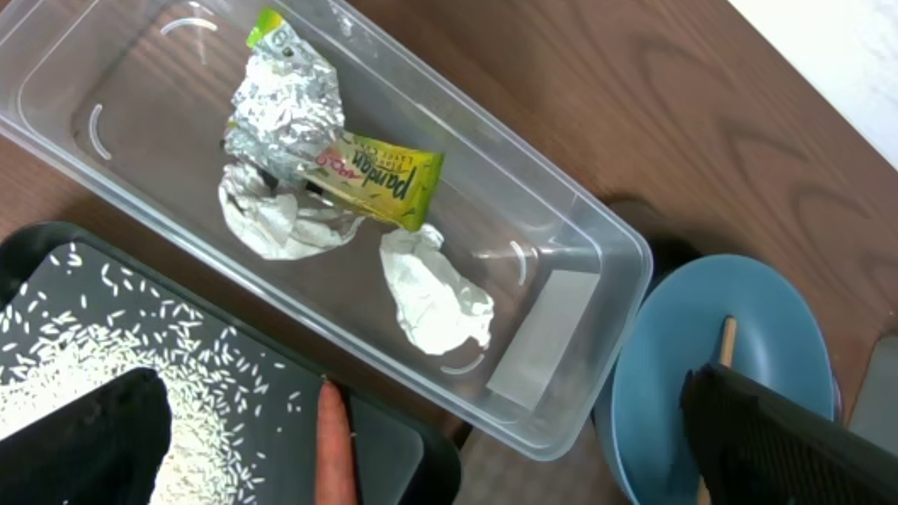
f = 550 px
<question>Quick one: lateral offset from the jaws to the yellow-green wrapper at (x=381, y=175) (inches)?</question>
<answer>Left by 0.9 inches</answer>
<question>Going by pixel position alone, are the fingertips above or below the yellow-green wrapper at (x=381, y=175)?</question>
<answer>Below</answer>
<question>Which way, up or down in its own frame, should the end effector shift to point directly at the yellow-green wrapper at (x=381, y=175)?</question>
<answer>Down</answer>
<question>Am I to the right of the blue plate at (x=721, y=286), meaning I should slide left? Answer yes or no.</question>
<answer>No</answer>
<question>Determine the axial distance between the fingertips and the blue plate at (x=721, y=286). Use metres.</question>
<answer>Around 0.275 metres</answer>
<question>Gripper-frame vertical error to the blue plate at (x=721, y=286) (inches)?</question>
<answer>Down by 6.7 inches</answer>
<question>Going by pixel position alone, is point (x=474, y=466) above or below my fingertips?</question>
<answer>Below</answer>
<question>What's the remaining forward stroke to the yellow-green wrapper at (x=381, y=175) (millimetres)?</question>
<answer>Around 225 millimetres</answer>
